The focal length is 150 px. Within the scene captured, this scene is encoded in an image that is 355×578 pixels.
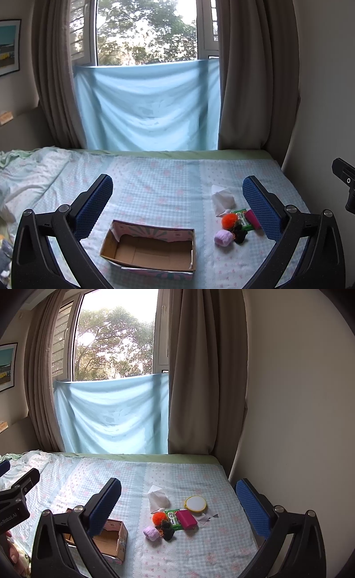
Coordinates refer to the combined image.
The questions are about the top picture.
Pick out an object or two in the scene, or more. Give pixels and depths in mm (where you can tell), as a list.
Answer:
- crumpled duvet (21, 176)
- open cardboard box (151, 250): 498 mm
- bed (153, 179): 876 mm
- hanging blue cloth (148, 108): 1203 mm

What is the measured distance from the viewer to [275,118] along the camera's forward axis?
93.1cm

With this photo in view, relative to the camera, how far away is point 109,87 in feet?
3.702

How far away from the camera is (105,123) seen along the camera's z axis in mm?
1295

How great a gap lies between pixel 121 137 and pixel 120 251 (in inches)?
41.07

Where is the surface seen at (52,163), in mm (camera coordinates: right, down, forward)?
(-898, 159, 832)

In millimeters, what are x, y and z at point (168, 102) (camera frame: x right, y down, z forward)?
(-69, -327, 1170)

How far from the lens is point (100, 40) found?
978 millimetres

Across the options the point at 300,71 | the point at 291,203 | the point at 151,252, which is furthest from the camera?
the point at 300,71

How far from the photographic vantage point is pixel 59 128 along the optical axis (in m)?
1.098

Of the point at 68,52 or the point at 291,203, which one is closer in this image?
the point at 291,203

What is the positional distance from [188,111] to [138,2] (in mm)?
1021

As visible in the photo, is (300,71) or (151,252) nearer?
(151,252)

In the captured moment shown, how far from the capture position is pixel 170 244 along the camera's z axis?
0.527 metres

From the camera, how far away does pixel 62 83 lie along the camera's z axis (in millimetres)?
898

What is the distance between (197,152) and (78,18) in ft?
5.218

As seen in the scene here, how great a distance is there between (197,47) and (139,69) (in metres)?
0.476

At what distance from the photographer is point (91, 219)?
7.7 cm
